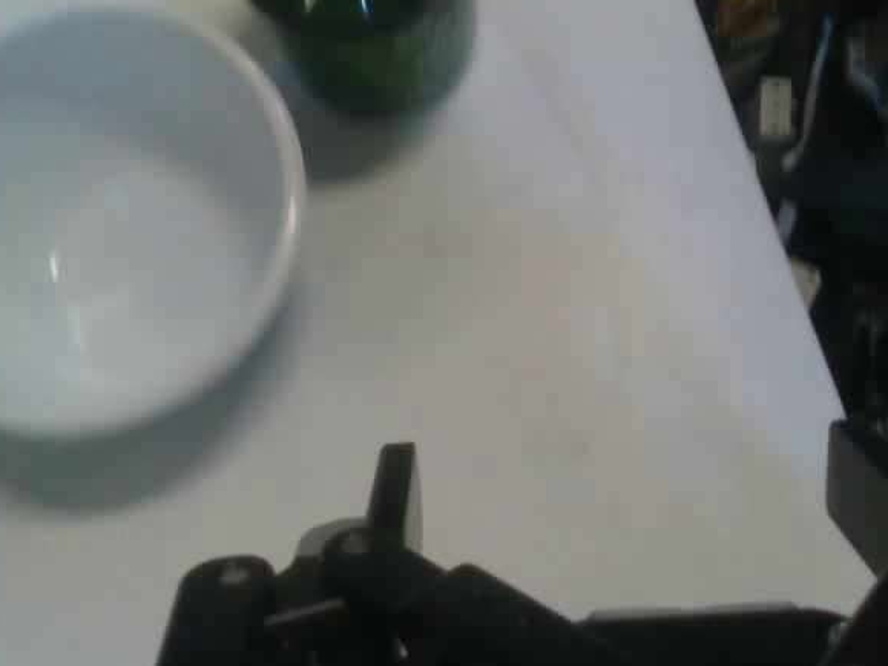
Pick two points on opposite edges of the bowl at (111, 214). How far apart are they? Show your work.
Real span ≈ 14.2 cm
Edges: (131, 13), (131, 425)
Apparent span = 425 - 13 = 412 px
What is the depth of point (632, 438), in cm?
33.6
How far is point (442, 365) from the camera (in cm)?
34.8
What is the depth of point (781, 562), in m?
0.322
